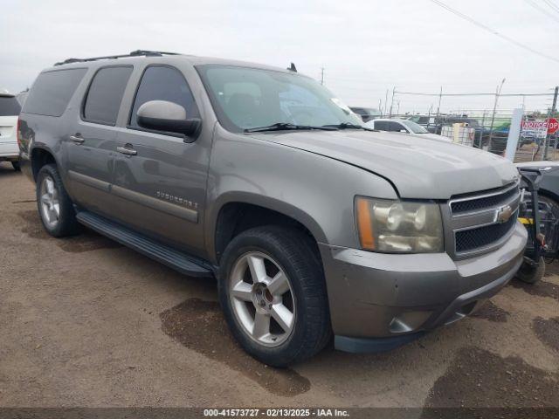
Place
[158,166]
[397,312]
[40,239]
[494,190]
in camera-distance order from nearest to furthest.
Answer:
1. [397,312]
2. [494,190]
3. [158,166]
4. [40,239]

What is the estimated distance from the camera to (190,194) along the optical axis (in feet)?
9.35

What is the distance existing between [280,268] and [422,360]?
114cm

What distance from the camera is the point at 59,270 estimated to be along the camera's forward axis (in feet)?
12.8

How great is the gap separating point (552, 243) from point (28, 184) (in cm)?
850

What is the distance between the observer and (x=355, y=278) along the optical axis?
6.68 ft

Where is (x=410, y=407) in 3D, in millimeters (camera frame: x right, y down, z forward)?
(684, 1036, 2279)

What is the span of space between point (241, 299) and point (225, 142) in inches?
38.0

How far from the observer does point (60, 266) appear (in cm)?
397

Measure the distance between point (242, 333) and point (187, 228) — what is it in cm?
81

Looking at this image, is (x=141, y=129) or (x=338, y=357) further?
(x=141, y=129)

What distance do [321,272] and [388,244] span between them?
0.40 meters

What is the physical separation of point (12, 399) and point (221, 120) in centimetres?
191

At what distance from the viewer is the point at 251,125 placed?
286cm

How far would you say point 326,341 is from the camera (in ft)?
7.76

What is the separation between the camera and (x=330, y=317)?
2217 mm

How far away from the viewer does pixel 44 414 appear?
213cm

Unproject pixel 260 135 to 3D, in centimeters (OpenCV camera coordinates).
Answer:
(-11, -45, 265)

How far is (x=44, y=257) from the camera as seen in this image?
4191 mm

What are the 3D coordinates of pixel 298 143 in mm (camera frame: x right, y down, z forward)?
(106, -374, 2465)

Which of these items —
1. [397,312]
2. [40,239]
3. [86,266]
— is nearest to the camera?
[397,312]

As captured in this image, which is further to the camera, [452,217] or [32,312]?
[32,312]
